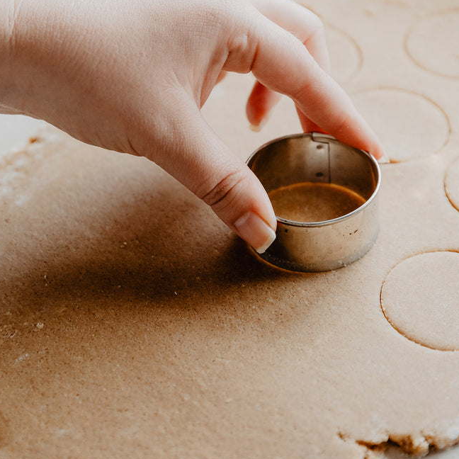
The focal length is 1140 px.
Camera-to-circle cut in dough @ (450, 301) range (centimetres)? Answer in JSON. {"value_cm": 40.3}
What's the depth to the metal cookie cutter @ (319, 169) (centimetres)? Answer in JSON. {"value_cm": 44.4}
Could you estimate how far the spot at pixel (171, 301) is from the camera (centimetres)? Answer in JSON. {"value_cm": 40.9}
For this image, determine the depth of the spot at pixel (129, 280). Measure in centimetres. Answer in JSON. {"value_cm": 41.7}
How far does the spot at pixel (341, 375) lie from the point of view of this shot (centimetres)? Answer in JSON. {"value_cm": 38.3}
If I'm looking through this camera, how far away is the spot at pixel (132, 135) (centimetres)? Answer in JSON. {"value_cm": 37.9}
